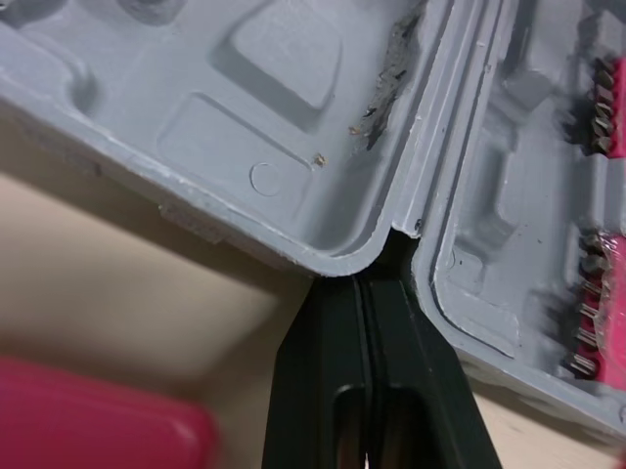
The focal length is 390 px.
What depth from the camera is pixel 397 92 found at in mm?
98

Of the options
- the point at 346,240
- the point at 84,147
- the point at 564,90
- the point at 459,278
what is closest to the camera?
the point at 84,147

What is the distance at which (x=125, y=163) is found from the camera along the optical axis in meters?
0.061

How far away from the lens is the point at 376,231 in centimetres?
7.9

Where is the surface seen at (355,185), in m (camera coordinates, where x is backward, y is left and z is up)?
(-0.091, -0.009, 0.011)

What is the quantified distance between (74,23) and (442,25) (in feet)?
0.289

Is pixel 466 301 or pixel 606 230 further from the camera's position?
pixel 606 230

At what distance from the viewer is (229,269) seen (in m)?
0.093

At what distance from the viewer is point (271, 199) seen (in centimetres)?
9.2

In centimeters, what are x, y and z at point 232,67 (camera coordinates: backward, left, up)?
(-9.4, 2.1, 4.0)

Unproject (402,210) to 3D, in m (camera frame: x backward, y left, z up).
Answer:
(-0.084, -0.018, 0.005)

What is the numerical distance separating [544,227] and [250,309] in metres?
0.096

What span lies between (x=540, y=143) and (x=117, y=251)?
5.31 inches

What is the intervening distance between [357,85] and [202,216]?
0.066 meters

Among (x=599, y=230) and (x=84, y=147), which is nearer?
(x=84, y=147)

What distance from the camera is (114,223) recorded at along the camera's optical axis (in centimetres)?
8.5

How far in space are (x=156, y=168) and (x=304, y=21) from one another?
2.66 inches

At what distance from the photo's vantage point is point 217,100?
0.300 feet

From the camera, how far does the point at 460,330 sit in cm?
8.4

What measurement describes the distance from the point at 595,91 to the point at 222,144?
14.6 cm

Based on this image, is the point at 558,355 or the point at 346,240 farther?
the point at 558,355

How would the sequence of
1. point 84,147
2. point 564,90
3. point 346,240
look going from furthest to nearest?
point 564,90, point 346,240, point 84,147

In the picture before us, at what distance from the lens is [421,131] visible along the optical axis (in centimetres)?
9.2
